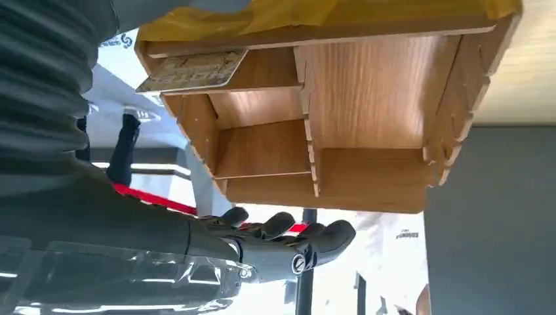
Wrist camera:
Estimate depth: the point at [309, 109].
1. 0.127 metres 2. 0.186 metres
2. 0.186 metres
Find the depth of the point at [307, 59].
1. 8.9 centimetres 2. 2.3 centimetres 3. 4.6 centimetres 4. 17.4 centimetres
4. 17.4 centimetres
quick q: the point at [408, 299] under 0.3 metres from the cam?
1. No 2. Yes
1. No
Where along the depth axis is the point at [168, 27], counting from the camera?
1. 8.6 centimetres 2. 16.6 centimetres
2. 16.6 centimetres
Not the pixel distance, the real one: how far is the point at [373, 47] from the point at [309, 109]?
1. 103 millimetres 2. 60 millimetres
2. 60 millimetres
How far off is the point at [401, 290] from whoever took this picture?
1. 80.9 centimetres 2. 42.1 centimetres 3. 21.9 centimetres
1. 80.9 centimetres
